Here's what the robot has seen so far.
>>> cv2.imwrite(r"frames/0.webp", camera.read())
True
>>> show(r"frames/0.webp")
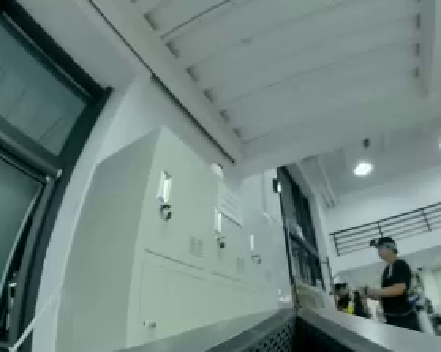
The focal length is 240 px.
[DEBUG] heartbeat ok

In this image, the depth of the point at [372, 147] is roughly 5.0 m.
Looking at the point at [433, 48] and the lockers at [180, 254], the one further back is the point at [433, 48].
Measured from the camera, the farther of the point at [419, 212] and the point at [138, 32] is the point at [419, 212].
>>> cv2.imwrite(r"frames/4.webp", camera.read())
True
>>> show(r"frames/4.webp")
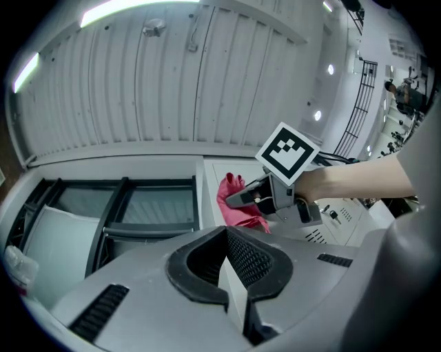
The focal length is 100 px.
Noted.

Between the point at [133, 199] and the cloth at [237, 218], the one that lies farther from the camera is the point at [133, 199].
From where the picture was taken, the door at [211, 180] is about 0.3 m away.
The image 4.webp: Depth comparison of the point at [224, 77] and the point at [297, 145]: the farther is the point at [224, 77].
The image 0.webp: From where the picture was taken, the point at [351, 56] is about 1.5 m away.
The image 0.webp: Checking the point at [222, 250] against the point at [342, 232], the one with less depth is the point at [222, 250].
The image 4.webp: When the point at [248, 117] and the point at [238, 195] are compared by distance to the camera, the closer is the point at [238, 195].
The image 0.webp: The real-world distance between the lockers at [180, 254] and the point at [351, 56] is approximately 1.8 m.
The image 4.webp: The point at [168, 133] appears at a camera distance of 1.2 m.
